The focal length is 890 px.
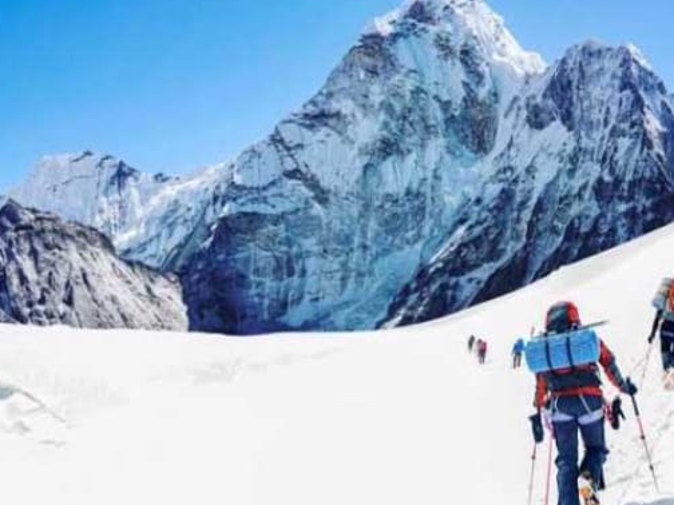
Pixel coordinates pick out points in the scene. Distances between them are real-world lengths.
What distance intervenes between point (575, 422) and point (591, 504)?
991mm

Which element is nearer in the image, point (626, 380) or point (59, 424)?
point (626, 380)

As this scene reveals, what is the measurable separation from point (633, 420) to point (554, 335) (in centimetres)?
579

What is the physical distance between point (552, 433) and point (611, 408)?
790 mm

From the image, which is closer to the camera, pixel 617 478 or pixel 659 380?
pixel 617 478

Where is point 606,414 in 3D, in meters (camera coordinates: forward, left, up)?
(10.96, -3.31, -2.00)

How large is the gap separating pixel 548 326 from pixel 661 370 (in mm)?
9200

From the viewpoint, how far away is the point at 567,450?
1090 centimetres

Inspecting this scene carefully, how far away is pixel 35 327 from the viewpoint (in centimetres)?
4088

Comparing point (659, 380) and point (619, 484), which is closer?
point (619, 484)

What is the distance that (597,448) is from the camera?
10891 mm

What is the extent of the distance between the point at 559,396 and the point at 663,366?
274 inches

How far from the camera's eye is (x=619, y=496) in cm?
1139

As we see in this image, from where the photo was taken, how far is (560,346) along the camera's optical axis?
430 inches

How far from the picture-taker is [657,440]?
13.0 m

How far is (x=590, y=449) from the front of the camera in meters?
11.0

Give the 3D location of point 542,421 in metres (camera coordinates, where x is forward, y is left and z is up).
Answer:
(12.42, -2.86, -2.36)

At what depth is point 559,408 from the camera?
36.1 feet

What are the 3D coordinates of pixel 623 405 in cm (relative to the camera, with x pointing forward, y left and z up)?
(1732, -556, -297)

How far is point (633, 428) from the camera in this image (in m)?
15.3

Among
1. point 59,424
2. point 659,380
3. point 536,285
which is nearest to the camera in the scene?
point 659,380

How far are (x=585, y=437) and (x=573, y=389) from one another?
2.04ft

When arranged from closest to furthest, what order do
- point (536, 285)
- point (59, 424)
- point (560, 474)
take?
1. point (560, 474)
2. point (59, 424)
3. point (536, 285)
